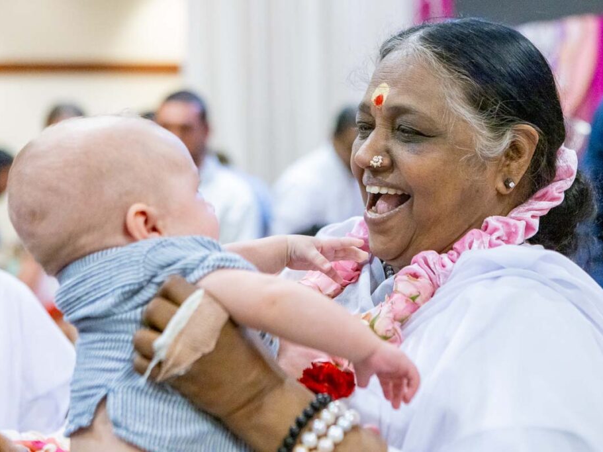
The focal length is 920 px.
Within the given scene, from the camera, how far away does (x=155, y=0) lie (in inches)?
378

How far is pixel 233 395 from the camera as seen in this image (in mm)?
1483

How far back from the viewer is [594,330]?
170 centimetres

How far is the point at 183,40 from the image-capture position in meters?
9.49

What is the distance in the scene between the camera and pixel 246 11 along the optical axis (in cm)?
726

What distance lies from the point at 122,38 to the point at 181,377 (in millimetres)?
8392

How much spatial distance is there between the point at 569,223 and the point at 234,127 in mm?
5534

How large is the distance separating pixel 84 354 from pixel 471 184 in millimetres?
855

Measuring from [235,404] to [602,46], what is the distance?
394cm

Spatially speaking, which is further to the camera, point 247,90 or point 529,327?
point 247,90

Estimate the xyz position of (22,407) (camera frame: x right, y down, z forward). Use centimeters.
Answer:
(-77, 50, 256)

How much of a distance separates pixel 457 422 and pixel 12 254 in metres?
6.32

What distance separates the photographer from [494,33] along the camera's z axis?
6.35ft

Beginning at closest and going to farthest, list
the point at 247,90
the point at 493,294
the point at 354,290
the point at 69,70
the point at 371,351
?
the point at 371,351
the point at 493,294
the point at 354,290
the point at 247,90
the point at 69,70

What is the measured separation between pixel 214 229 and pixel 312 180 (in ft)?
13.2

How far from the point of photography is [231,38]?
23.9 feet

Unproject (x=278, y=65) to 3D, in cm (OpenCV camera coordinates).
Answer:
(-17, -125, 718)

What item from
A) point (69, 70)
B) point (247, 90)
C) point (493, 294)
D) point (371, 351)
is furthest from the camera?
point (69, 70)

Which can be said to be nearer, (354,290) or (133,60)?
(354,290)

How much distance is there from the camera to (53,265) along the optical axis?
157 centimetres

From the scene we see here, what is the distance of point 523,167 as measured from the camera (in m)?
1.94

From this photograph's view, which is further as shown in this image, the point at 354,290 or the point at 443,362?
the point at 354,290

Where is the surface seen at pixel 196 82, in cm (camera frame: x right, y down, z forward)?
(-84, -115, 743)
